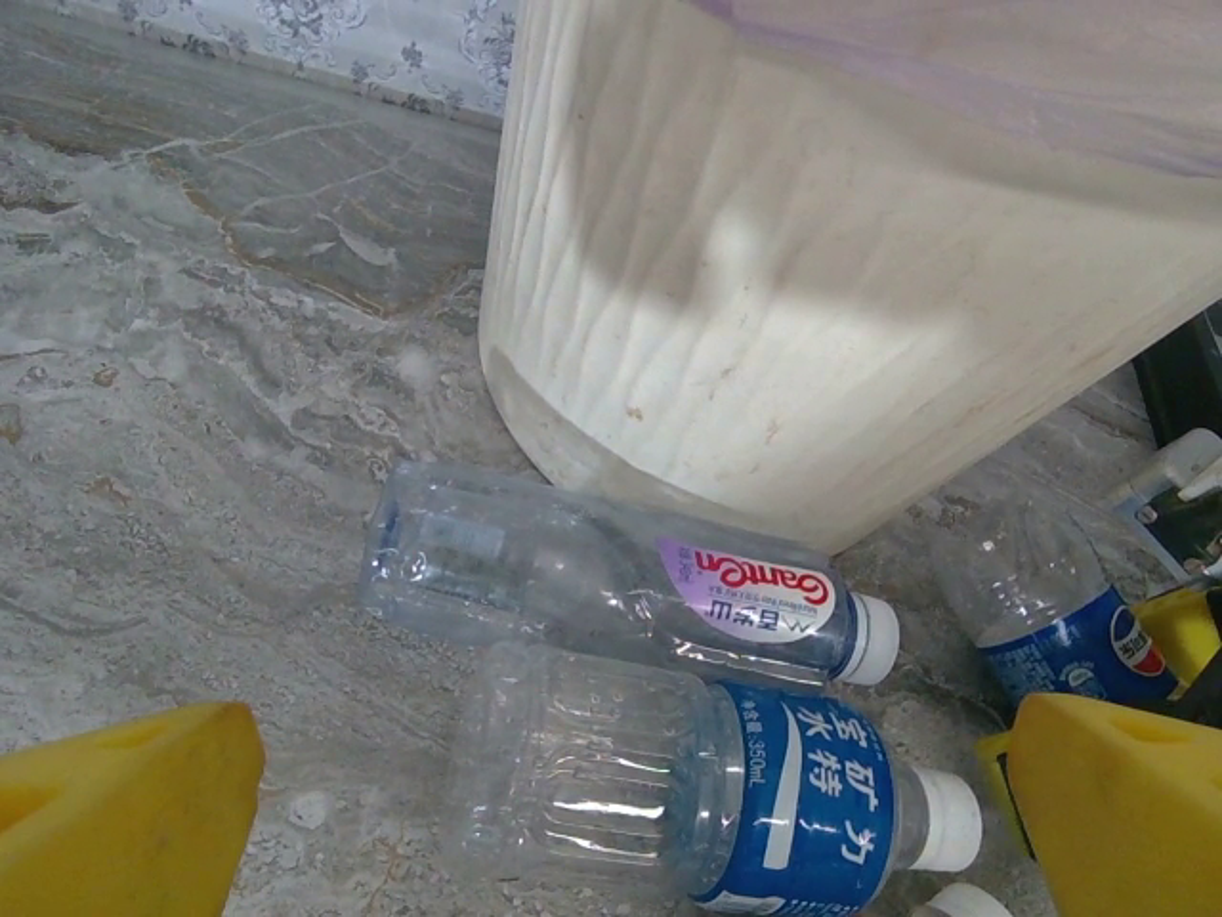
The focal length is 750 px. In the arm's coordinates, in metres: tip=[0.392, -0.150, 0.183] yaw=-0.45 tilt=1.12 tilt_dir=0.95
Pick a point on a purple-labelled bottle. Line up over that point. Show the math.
Purple-labelled bottle: pixel (631, 583)
Going straight down, the gripper lands at: (473, 872)
Offset right in the picture ≈ 0.037 m
Offset up in the picture ≈ 0.081 m
Picture right, in the arm's axes = (cos(yaw), sin(yaw)) = (cos(-0.45), sin(-0.45)) = (0.900, -0.435)
Picture up, in the arm's axes = (-sin(yaw), cos(yaw)) = (0.435, 0.900)
Move = offset right × picture right + offset up × picture up = 0.037 × (0.900, -0.435) + 0.081 × (0.435, 0.900) = (0.069, 0.057) m
Target = tip + move = (0.392, -0.150) + (0.069, 0.057) = (0.461, -0.093) m
Distance to move = √(0.069² + 0.057²) = 0.089 m
Lined up before moving (within 0.02 m)? 0.089 ≥ 0.02, so no
